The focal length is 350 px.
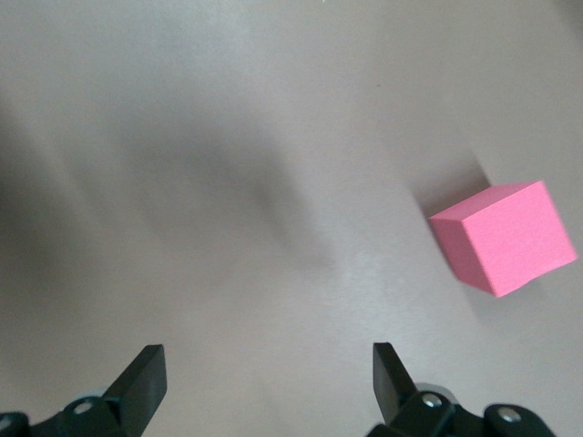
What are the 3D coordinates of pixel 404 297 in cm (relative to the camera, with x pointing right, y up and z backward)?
(9.2, -6.5, -29.4)

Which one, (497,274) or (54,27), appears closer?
(497,274)

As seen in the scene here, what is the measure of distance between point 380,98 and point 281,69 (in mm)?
84

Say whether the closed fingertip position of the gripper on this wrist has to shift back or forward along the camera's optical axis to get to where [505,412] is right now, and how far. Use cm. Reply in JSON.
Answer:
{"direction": "back", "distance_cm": 6.8}

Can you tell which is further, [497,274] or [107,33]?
[107,33]

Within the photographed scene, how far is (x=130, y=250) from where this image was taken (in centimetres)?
29.0

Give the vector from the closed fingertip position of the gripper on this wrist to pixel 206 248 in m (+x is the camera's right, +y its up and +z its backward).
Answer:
(-0.061, 0.037, -0.127)

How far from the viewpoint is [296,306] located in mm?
293

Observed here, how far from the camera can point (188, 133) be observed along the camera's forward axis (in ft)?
0.946

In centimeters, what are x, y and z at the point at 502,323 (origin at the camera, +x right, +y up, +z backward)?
(17.7, -8.8, -29.6)

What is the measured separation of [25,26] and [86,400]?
31.6cm

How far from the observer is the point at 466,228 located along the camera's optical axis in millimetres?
235

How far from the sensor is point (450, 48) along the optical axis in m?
0.290

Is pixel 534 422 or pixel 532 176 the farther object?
pixel 532 176

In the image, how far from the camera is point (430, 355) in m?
0.296

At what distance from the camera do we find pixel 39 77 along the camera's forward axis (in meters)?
0.285

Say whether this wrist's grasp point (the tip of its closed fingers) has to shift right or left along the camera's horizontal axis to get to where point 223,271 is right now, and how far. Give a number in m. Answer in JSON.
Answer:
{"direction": "left", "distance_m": 0.047}

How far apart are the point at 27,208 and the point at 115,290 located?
99 millimetres

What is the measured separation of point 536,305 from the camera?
0.973ft

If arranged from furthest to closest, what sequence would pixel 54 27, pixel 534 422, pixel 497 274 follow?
1. pixel 54 27
2. pixel 497 274
3. pixel 534 422

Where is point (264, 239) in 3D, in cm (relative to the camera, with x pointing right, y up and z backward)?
(-2.4, -1.6, -29.1)

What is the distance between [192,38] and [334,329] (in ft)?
0.876

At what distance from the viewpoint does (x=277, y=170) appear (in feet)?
0.953

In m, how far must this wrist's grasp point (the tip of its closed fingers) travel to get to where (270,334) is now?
0.135

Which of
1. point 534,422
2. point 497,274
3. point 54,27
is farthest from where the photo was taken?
point 54,27

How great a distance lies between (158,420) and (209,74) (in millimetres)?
291

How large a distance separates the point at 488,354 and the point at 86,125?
387 millimetres
